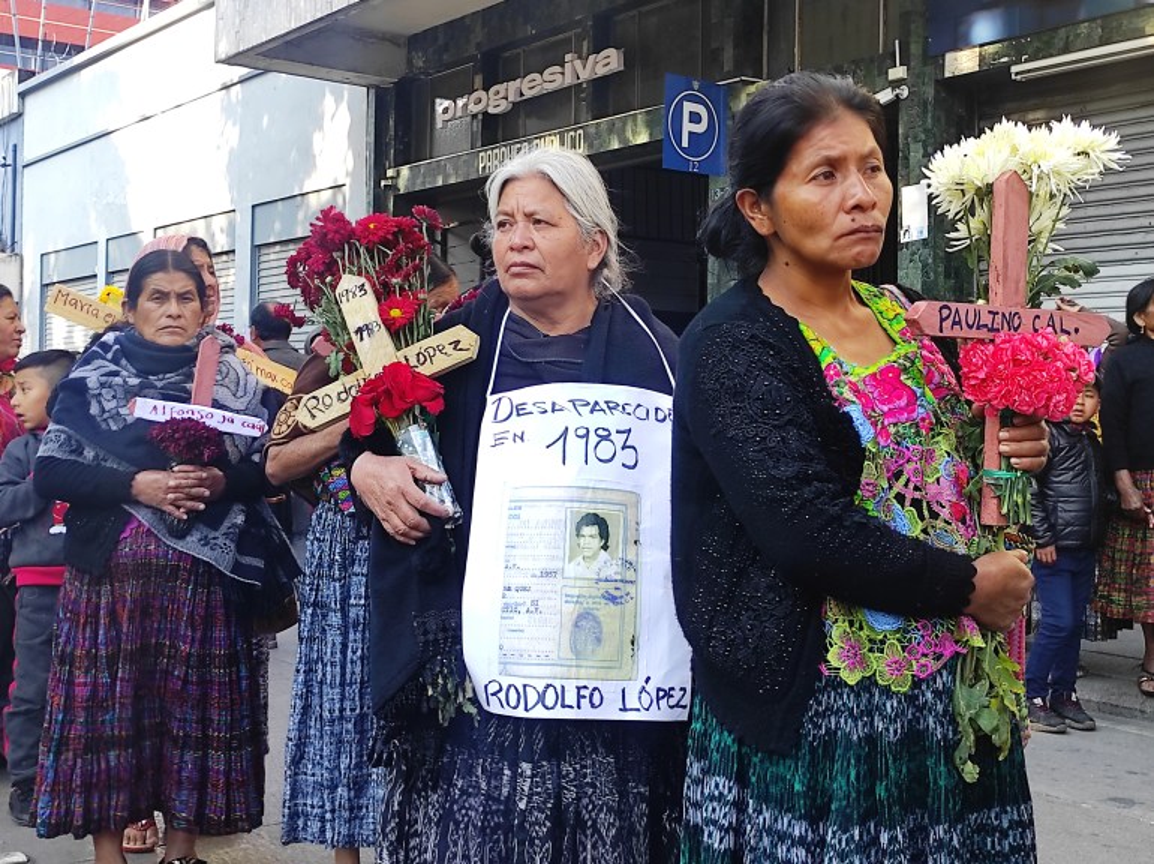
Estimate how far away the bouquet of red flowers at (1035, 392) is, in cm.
202.3
